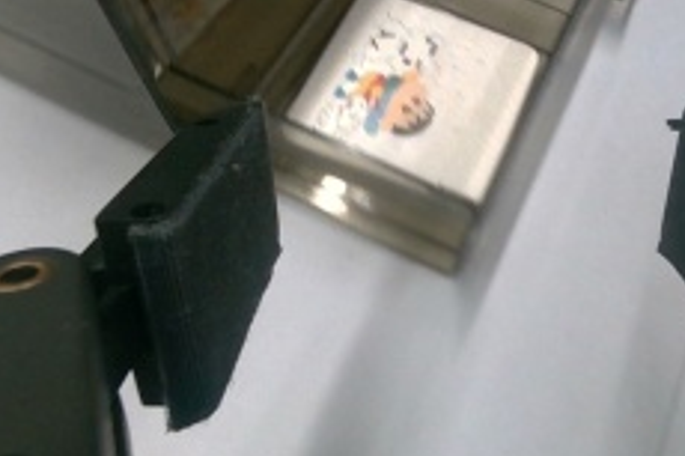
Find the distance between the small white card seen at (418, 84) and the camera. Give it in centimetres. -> It's about 18.7 centimetres away.
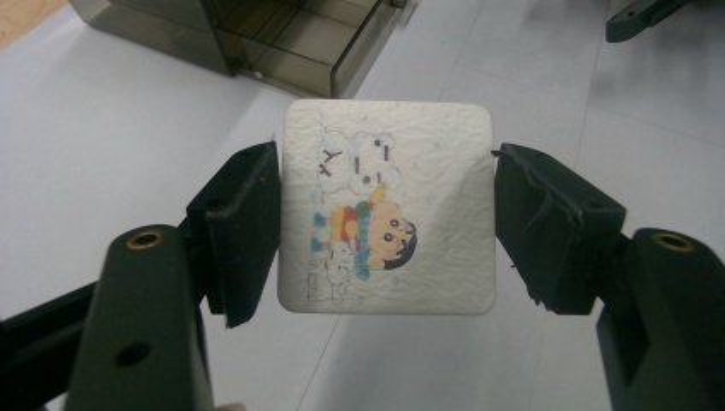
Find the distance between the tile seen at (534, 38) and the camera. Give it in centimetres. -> It's about 28.2 centimetres away.
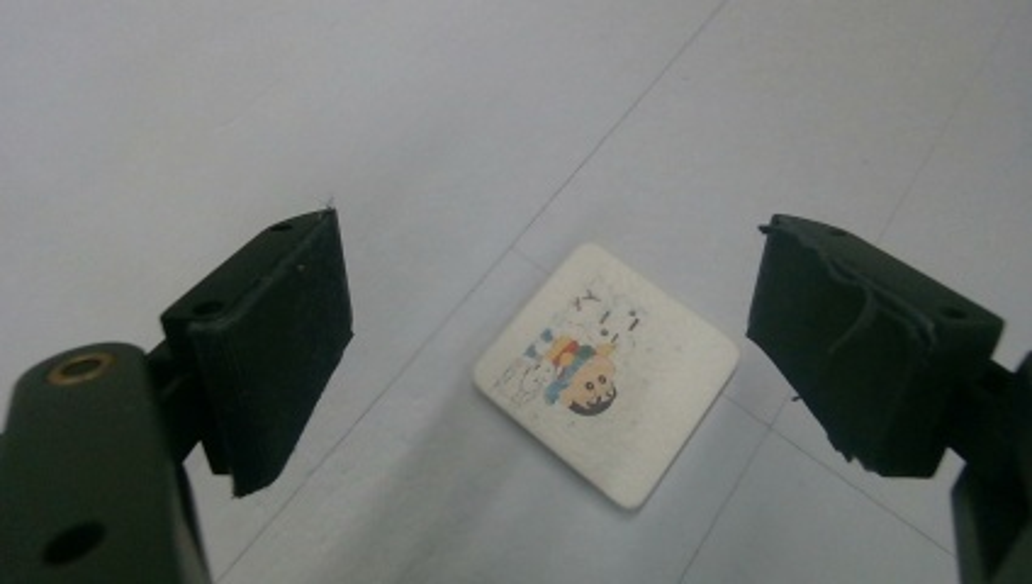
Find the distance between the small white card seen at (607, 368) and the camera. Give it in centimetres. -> It's about 14.7 centimetres away.
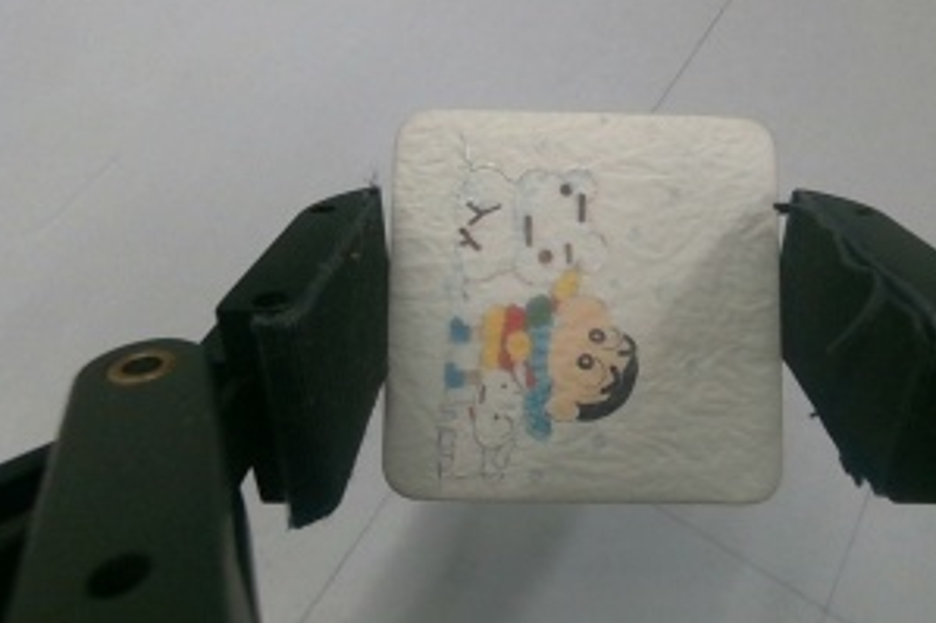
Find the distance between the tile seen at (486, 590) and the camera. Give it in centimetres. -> It's about 13.8 centimetres away.
